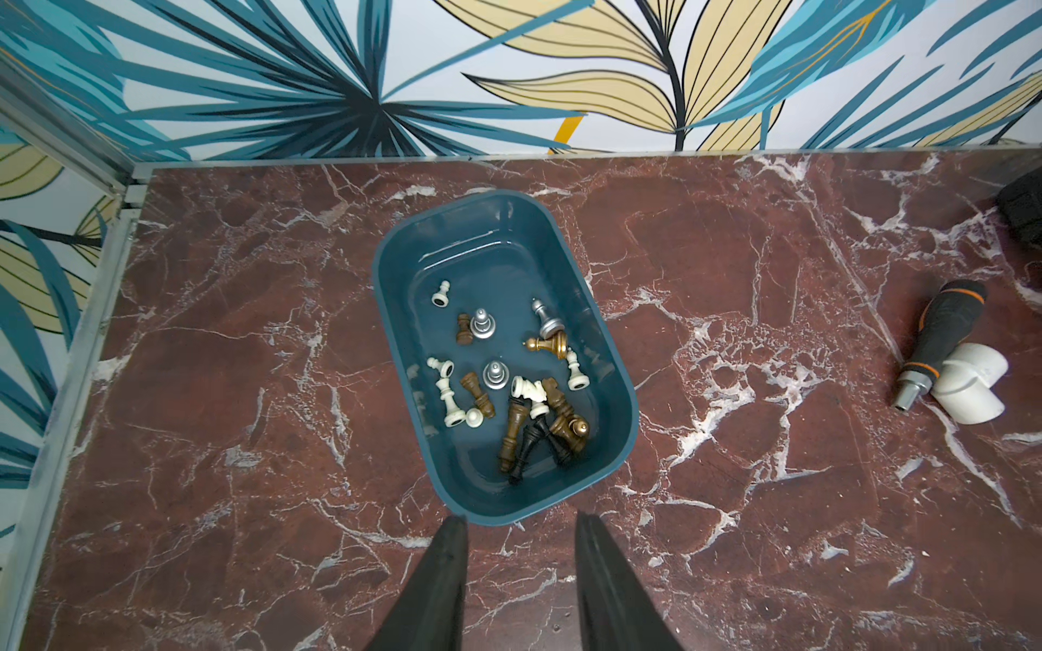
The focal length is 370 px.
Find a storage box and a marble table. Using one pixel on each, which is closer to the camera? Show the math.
Storage box: at (611, 446), depth ≈ 29.1 cm
Marble table: at (734, 508), depth ≈ 32.5 cm
Depths: 29.1 < 32.5
Closer to the camera: storage box
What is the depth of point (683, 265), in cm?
39.5
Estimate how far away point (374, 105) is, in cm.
37.7
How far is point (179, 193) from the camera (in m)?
0.39
